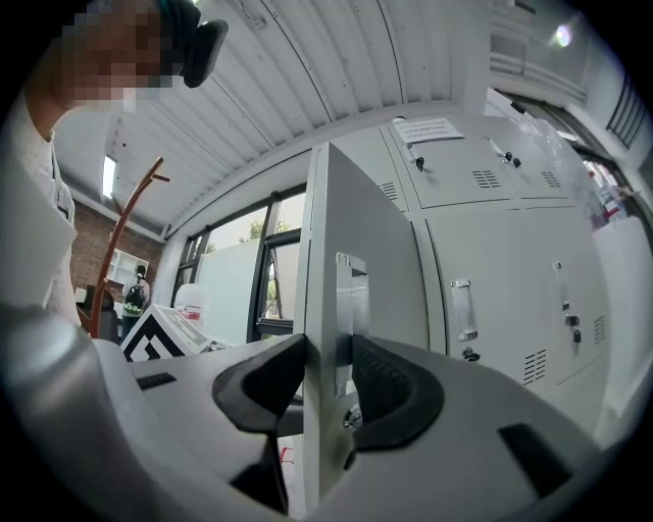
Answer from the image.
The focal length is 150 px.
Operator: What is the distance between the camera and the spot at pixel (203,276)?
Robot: 77.3 in.
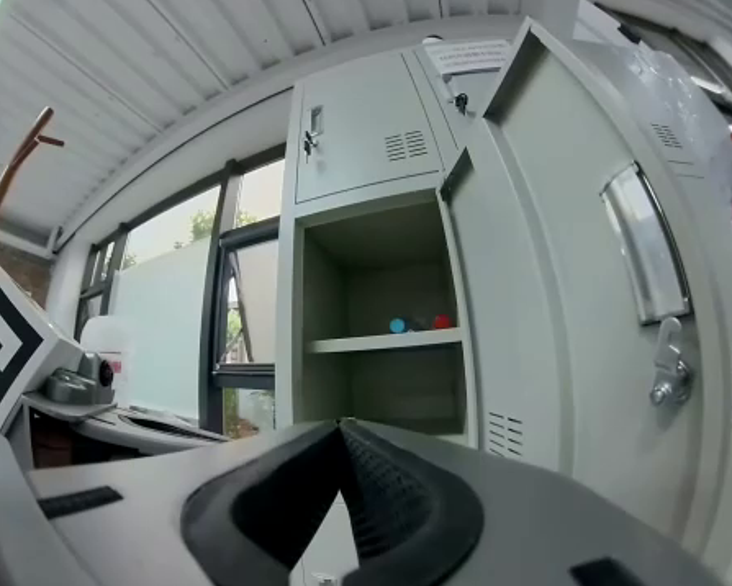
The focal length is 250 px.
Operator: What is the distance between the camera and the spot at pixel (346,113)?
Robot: 17.9 in.
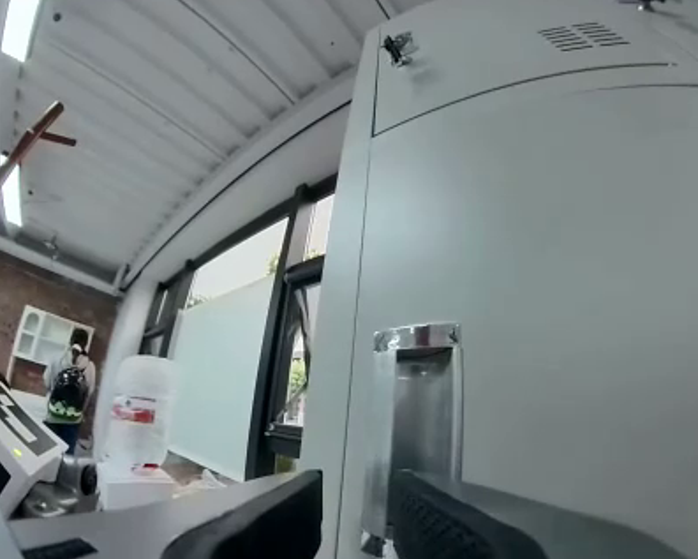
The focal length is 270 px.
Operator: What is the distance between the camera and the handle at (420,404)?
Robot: 4.0 in.
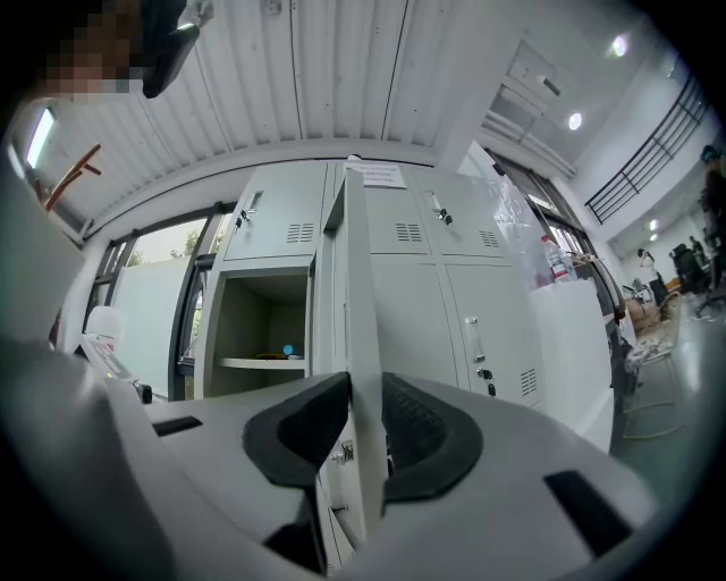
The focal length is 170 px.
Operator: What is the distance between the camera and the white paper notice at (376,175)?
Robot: 21.5 in.
